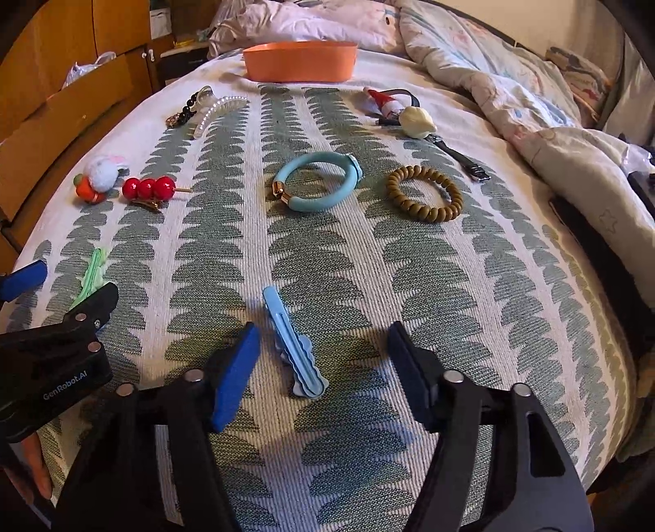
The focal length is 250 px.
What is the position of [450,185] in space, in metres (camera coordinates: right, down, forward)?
(0.093, -0.057, 0.164)

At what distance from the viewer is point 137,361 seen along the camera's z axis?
0.103 metres

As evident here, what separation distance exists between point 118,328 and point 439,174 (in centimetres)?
24.1

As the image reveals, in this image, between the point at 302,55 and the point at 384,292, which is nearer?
the point at 384,292

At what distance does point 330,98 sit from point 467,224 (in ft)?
0.826

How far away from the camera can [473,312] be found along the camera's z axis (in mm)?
125

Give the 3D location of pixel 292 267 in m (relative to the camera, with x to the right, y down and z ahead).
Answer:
(-0.018, 0.003, 0.143)

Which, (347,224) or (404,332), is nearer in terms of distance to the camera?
(404,332)

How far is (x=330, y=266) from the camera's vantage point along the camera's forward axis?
0.141 meters

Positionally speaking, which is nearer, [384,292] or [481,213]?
[384,292]

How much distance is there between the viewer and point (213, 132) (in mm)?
236

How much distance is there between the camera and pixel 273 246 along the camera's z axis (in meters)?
0.152

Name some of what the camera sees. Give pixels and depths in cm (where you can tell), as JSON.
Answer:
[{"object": "brown bead bracelet", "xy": [425, 199]}, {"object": "crumpled duvet", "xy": [511, 85]}, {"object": "teal bangle", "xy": [317, 180]}, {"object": "black strap", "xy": [462, 160], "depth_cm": 20.7}, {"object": "Santa hair tie", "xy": [385, 102]}, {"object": "blue hair clip", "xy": [293, 343], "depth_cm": 11.1}]

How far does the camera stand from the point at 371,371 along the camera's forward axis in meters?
0.111

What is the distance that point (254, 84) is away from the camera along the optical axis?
1.043ft

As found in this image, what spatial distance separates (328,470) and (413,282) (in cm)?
10.5

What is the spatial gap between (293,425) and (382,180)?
0.167 m

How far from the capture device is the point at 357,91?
282mm
